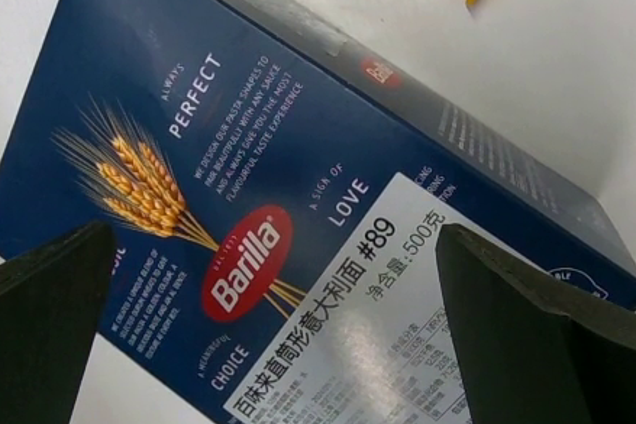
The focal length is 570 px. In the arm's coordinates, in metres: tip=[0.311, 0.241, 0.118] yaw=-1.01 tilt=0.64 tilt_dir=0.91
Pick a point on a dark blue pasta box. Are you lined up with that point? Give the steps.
Dark blue pasta box: at (277, 177)
Going straight down, the gripper lands at: (297, 204)
Gap right in the picture ≈ -0.007 m
Gap up in the picture ≈ 0.008 m
Picture right, in the arm's axes = (cos(yaw), sin(yaw)) = (cos(-1.01), sin(-1.01)) = (0.532, -0.847)
Picture up, in the arm's axes = (-sin(yaw), cos(yaw)) = (0.847, 0.532)
Move = gap right * picture right + gap up * picture up = -0.007 * (0.532, -0.847) + 0.008 * (0.847, 0.532) = (0.003, 0.010) m
Target = tip + move = (0.311, 0.241) + (0.003, 0.010) = (0.314, 0.251) m
Length of the move = sqrt(0.003^2 + 0.010^2) = 0.010 m
Lined up (within 0.02 m)? 0.010 < 0.02, so yes
